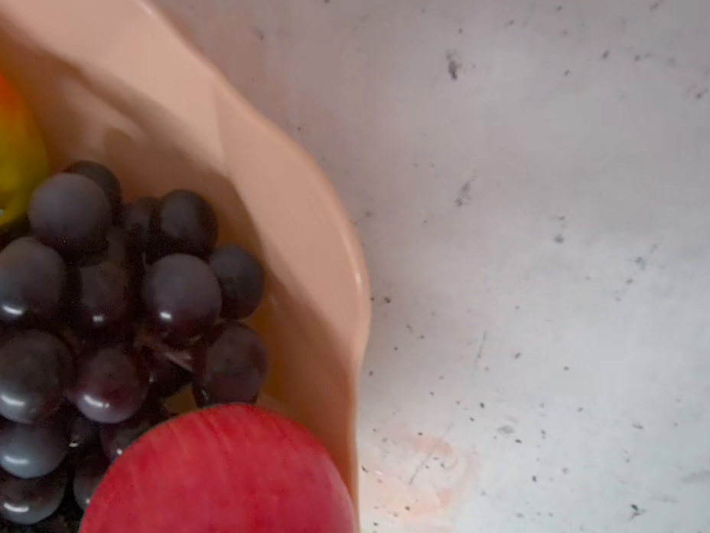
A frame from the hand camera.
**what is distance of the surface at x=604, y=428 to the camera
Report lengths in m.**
0.168 m

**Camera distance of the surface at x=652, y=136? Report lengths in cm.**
14.8 cm

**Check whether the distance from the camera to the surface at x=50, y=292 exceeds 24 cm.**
No

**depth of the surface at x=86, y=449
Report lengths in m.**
0.115 m

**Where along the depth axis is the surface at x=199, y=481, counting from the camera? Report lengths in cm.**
8.8 cm

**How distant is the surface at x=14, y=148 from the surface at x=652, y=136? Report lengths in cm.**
15.4 cm

